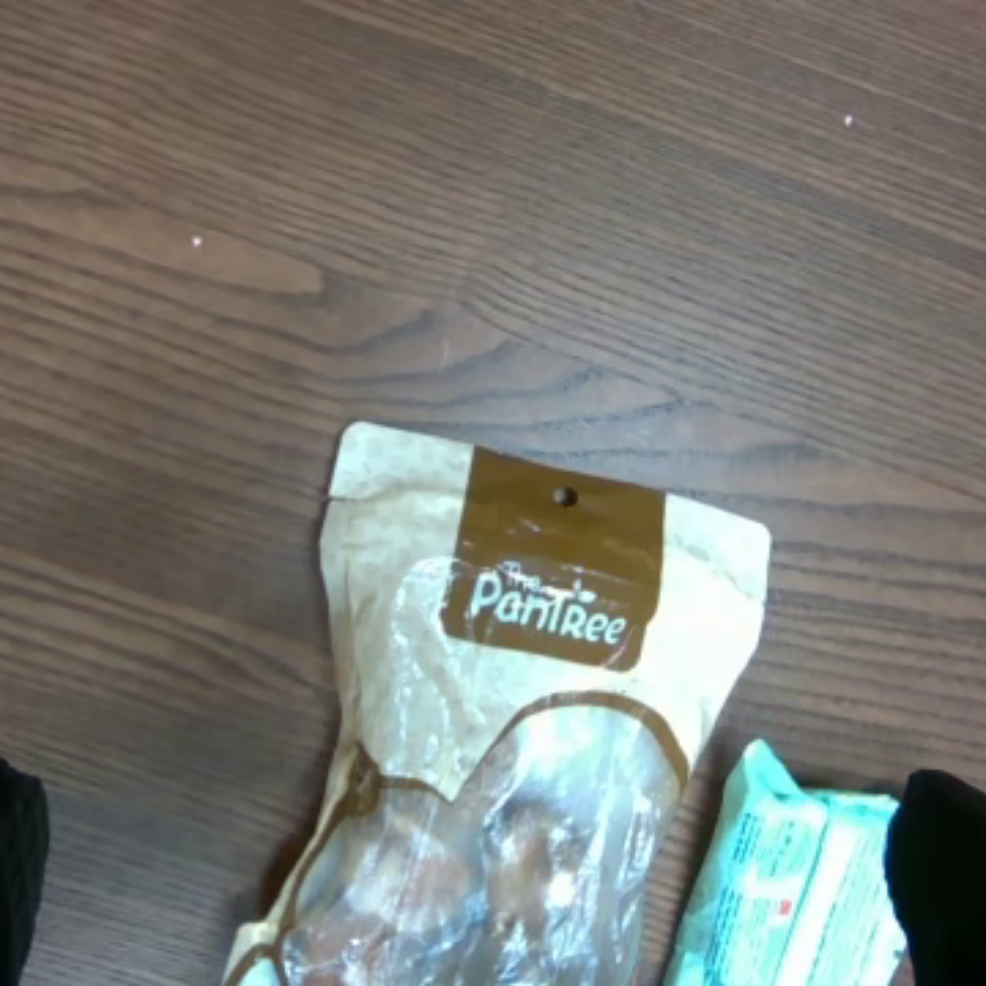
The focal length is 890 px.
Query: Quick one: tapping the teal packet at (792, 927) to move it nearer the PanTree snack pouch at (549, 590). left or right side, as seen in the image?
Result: right
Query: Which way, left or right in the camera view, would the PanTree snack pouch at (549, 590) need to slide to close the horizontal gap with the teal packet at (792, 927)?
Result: right
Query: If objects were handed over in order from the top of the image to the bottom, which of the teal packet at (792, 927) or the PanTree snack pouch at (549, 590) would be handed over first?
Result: the PanTree snack pouch
